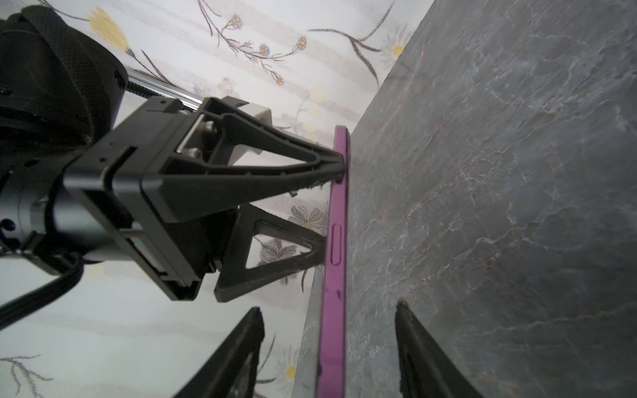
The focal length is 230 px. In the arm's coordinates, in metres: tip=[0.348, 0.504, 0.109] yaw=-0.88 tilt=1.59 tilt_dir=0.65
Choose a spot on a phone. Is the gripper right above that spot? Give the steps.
Phone: at (336, 241)
Spot straight below the gripper: (505, 364)
Error right in the picture ≈ 0.032 m, ignoring height (the point only appears left of the landing spot because of the viewpoint)
Error up in the picture ≈ 0.007 m
Picture right, in the arm's axes = (cos(yaw), sin(yaw)) = (cos(-0.88), sin(-0.88)) = (0.637, -0.771)
Picture up, in the arm's axes = (-sin(yaw), cos(yaw)) = (0.771, 0.637)
Move = error right × picture right + error up × picture up = 0.032 × (0.637, -0.771) + 0.007 × (0.771, 0.637) = (0.026, -0.020) m
New position = tip + move = (0.348, 0.504) + (0.026, -0.020) = (0.374, 0.484) m
Length of the move = √(0.026² + (-0.020)²) = 0.033 m
Lined up (within 0.02 m)? 0.033 ≥ 0.02, so no
